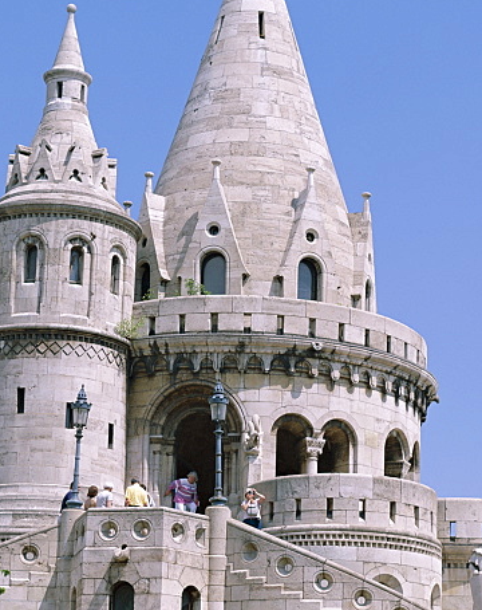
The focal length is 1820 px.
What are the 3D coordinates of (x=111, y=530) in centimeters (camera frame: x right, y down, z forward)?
(-271, 471, 3798)

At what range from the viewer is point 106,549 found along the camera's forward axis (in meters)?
37.8

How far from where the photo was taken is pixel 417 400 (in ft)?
164

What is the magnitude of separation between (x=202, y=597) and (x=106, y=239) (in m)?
10.9

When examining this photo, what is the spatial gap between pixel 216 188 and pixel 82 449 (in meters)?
9.84

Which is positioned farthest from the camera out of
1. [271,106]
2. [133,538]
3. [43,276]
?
[271,106]

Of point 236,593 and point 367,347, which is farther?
point 367,347

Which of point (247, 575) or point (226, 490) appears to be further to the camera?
point (226, 490)

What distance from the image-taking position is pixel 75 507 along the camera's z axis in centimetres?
3937

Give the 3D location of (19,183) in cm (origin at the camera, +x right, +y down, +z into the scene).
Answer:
(-562, -309, 4643)

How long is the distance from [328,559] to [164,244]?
44.1 feet

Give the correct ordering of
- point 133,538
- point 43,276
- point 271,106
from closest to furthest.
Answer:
point 133,538 < point 43,276 < point 271,106

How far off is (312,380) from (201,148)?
873 cm

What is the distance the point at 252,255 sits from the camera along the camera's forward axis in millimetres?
49810

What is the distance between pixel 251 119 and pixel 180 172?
98.7 inches

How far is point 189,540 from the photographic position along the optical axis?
1497 inches

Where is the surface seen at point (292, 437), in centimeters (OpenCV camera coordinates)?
(134, 344, 4723)

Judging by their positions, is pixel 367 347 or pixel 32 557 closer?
pixel 32 557

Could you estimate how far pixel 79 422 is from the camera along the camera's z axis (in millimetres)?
38677

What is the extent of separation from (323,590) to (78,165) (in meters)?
14.2

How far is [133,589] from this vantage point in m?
37.6

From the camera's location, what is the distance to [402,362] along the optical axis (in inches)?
1906

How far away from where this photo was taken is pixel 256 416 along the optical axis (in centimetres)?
4614
